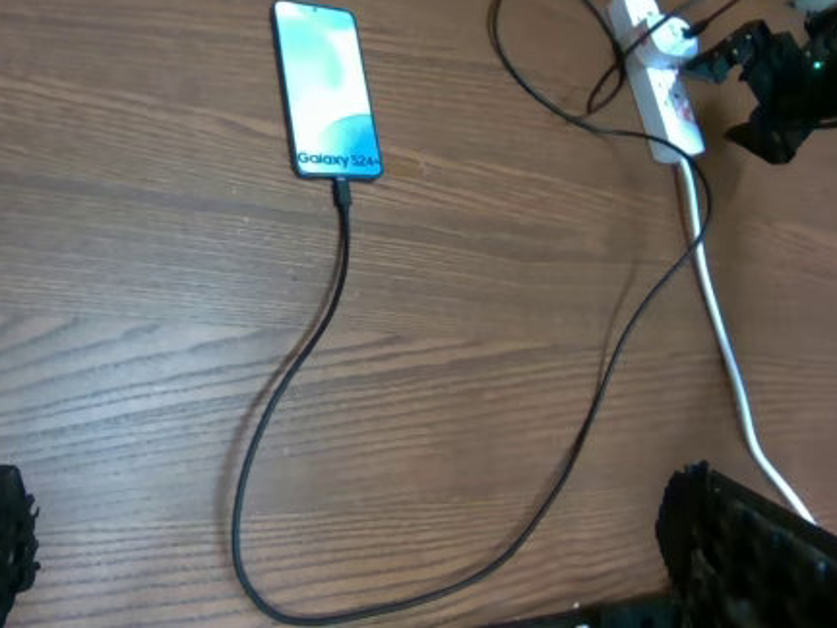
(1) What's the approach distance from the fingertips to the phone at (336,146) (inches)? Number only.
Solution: 16.4
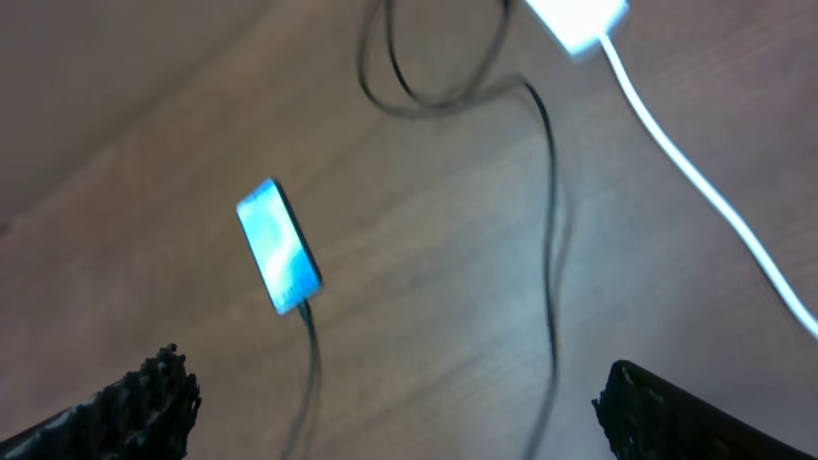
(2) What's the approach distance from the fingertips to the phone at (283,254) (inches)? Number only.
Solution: 14.9
